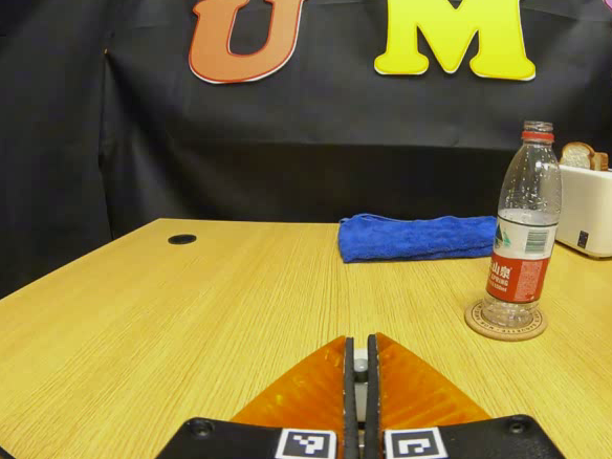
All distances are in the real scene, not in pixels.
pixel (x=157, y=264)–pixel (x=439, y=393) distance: 477mm
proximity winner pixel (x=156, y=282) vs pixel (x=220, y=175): pixel (x=156, y=282)
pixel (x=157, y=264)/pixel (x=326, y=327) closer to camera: pixel (x=326, y=327)
